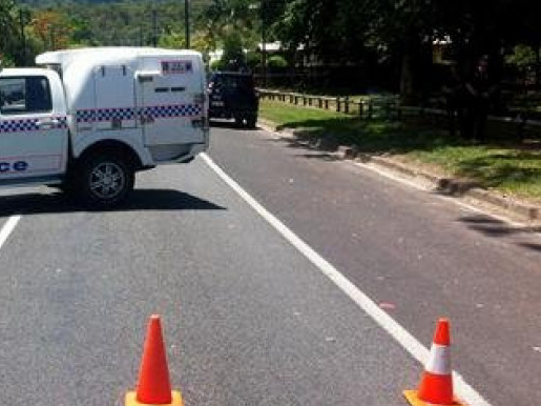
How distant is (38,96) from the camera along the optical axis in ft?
38.4

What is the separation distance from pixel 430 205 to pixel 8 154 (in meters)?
5.91

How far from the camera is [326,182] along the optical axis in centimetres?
1608

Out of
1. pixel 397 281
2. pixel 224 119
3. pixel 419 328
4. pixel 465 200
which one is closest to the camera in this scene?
pixel 419 328

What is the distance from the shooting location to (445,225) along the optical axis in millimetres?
11644

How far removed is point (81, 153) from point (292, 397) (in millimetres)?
7240

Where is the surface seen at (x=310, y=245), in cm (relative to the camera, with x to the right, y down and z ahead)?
(42, 45, 1000)

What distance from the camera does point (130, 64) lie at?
39.7 feet

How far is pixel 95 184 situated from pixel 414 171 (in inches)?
269

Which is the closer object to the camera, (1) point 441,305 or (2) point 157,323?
(2) point 157,323

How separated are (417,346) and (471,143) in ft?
44.4

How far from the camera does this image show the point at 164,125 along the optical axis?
1243 cm

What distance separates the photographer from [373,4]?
23.8 metres

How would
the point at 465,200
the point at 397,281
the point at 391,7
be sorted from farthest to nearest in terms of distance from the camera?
1. the point at 391,7
2. the point at 465,200
3. the point at 397,281

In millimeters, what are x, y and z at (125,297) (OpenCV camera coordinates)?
(-1173, 762, 7507)

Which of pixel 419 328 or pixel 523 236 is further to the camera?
pixel 523 236

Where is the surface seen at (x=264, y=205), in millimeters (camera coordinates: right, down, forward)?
(-90, 35, 12994)

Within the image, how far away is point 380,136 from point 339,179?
21.2 ft

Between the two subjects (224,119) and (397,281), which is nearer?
(397,281)

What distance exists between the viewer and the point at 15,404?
16.9 ft

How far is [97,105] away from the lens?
11.9 metres

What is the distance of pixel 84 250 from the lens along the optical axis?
9359 mm

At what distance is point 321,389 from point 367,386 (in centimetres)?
28
